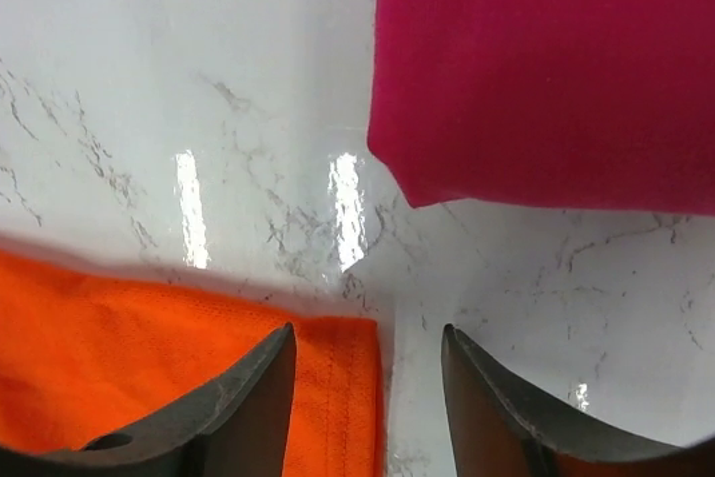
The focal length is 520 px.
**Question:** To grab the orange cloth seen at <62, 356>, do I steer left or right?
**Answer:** Left

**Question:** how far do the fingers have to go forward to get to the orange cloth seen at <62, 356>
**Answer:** 0.031m

